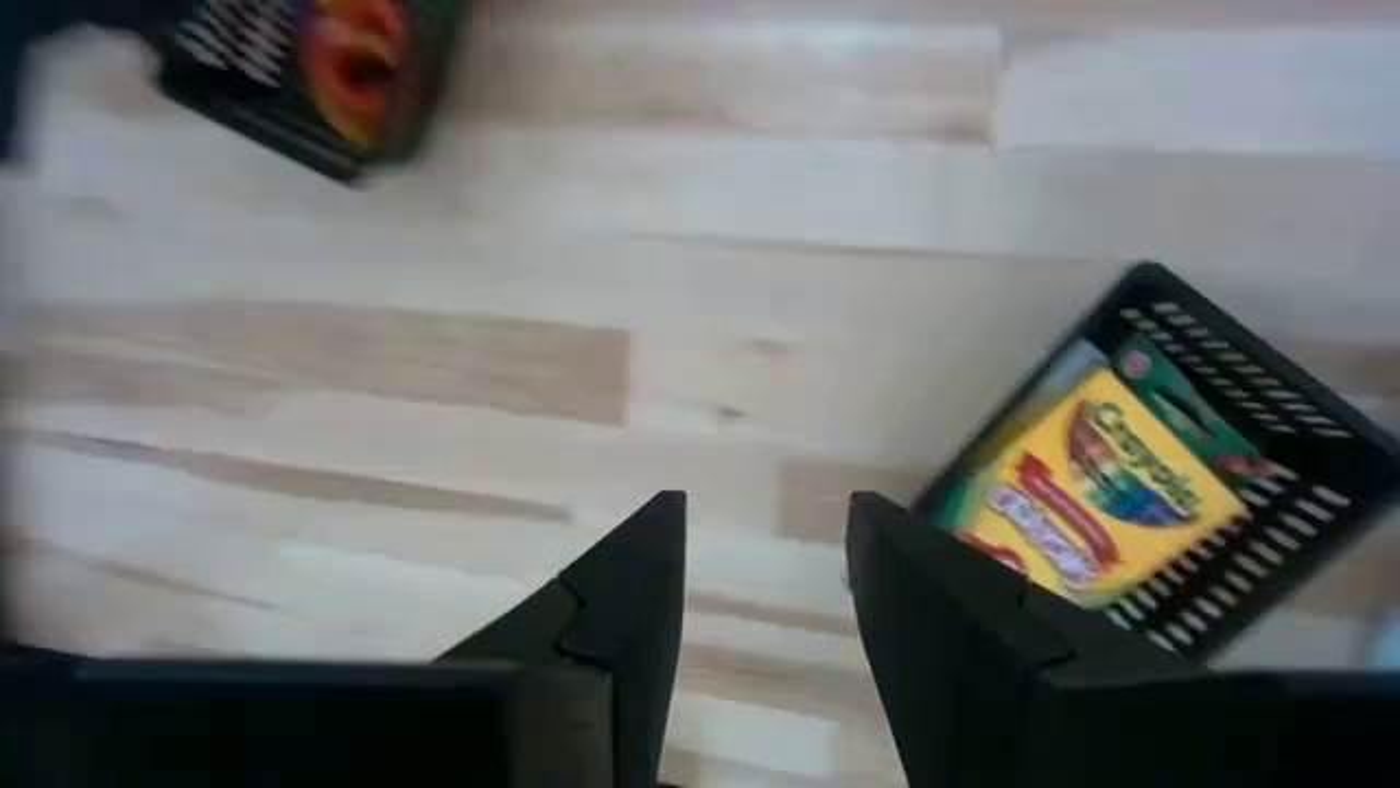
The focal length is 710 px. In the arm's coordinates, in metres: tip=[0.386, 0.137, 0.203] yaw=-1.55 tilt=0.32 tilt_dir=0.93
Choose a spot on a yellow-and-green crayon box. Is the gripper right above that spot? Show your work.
Yellow-and-green crayon box: pixel (1097, 500)
Going straight down, the gripper lands at: (849, 365)
Error right in the picture ≈ 0.094 m
Error up in the picture ≈ -0.044 m
Picture right, in the arm's axes = (cos(yaw), sin(yaw)) = (cos(-1.55), sin(-1.55)) = (0.021, -1.000)
Picture up, in the arm's axes = (-sin(yaw), cos(yaw)) = (1.000, 0.021)
Move = error right * picture right + error up * picture up = 0.094 * (0.021, -1.000) + (-0.044) * (1.000, 0.021) = (-0.042, -0.095) m
Target = tip + move = (0.386, 0.137) + (-0.042, -0.095) = (0.344, 0.042) m
Distance to move = sqrt((-0.042)^2 + (-0.095)^2) = 0.104 m
Lined up (within 0.02 m)? 0.104 >= 0.02, so no
